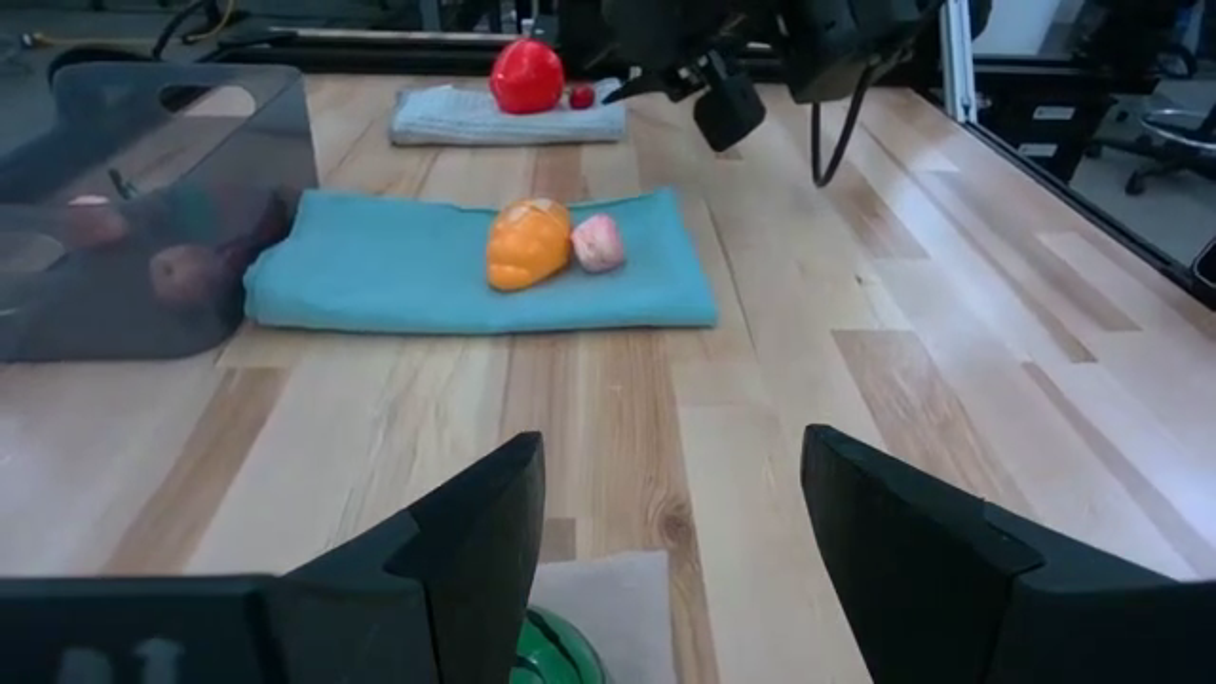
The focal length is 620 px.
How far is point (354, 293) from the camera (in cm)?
30.8
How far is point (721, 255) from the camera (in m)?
0.380
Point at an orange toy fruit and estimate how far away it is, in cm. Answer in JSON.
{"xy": [529, 230], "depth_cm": 32.4}
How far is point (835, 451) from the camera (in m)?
0.094
